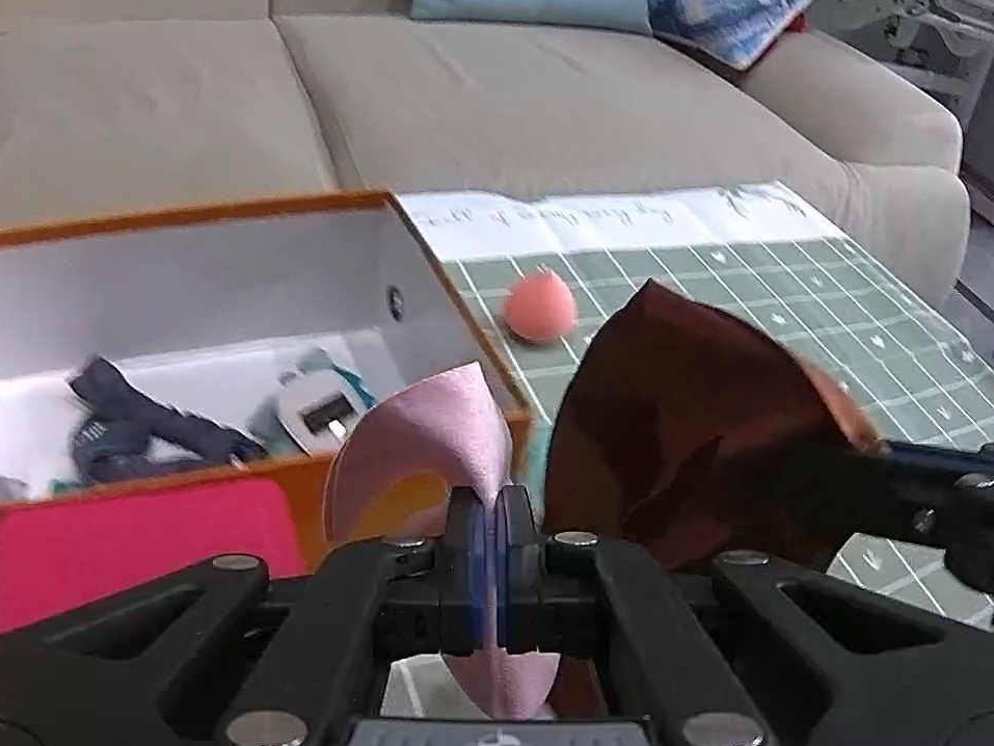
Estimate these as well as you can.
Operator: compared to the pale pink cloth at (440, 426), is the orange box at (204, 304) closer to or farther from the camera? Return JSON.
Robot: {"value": "farther"}
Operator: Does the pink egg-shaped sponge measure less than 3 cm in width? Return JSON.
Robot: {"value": false}
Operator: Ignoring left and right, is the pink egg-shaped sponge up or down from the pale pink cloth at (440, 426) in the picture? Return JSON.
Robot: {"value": "up"}
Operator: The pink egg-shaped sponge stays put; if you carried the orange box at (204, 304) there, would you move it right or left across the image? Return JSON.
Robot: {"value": "right"}
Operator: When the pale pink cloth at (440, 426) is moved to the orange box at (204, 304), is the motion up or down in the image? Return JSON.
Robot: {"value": "up"}
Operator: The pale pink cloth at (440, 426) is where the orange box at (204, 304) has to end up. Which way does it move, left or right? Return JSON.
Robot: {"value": "right"}
